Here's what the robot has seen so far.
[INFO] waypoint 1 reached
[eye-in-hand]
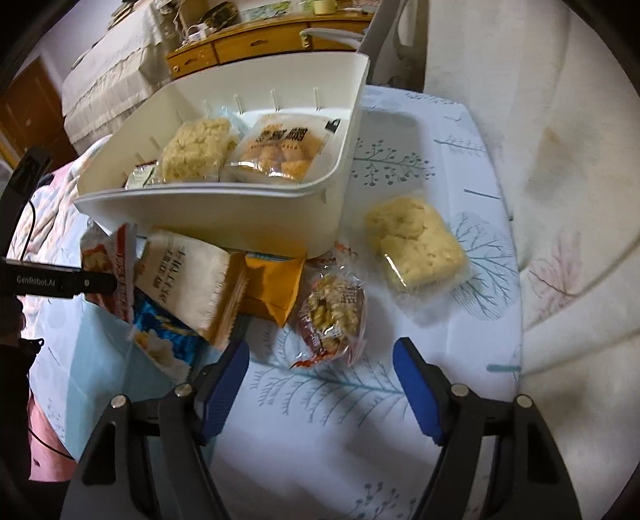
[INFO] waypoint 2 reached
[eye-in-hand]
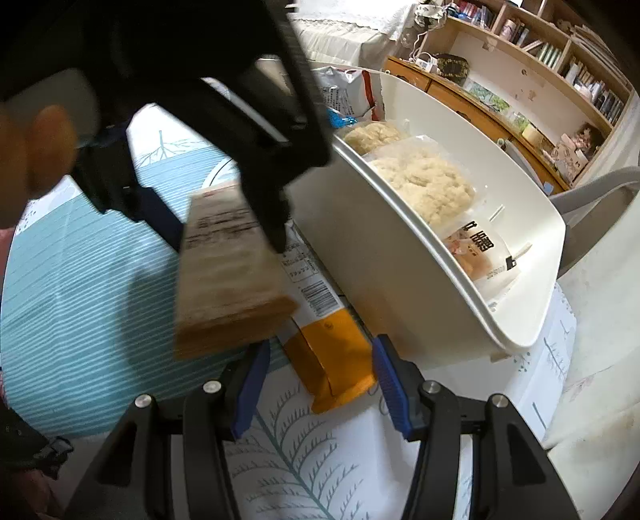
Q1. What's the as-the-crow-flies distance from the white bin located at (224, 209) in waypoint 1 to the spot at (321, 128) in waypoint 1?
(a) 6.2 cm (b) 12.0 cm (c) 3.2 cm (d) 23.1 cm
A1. b

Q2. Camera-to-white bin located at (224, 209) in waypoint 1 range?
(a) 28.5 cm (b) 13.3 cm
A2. b

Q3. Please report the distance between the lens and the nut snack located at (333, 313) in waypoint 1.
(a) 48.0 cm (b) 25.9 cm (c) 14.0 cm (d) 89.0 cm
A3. c

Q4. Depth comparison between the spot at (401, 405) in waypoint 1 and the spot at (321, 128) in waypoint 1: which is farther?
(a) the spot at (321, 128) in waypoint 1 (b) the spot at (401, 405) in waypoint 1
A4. a

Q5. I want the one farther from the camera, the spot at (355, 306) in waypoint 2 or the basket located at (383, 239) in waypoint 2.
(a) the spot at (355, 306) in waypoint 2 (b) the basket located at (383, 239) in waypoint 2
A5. a

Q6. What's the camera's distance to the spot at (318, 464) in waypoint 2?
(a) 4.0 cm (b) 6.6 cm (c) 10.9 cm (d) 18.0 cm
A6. c

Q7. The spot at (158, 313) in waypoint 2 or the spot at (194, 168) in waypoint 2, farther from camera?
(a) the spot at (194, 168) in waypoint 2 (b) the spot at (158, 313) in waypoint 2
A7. a

